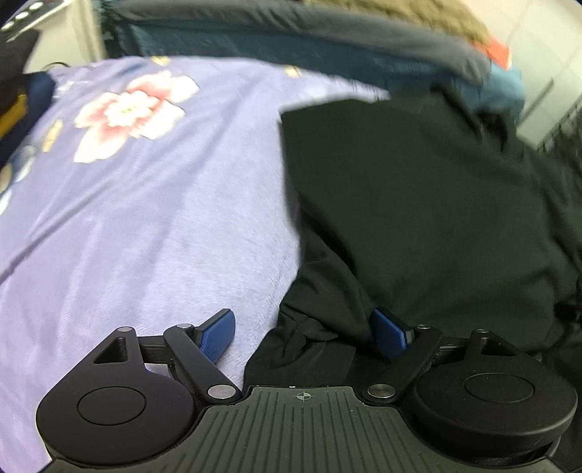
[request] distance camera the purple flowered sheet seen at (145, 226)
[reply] around 17.8 cm
